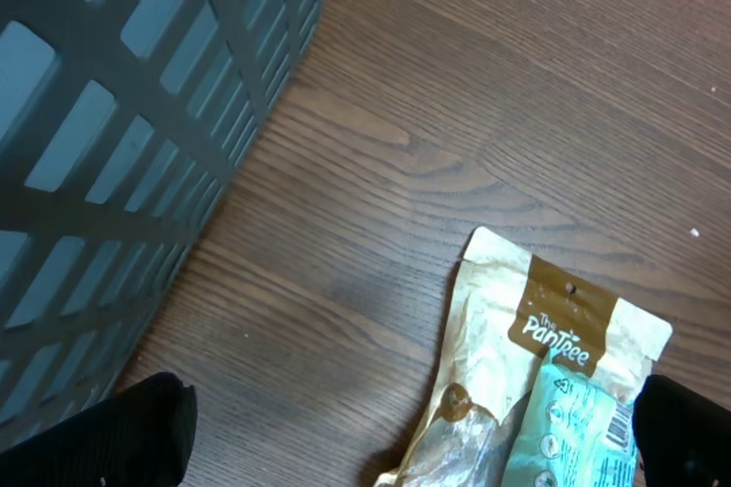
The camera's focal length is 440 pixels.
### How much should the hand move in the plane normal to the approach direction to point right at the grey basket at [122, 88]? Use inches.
2.8 in to the left; 2.3 in up.

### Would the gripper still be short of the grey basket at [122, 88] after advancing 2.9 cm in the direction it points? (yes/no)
Yes.

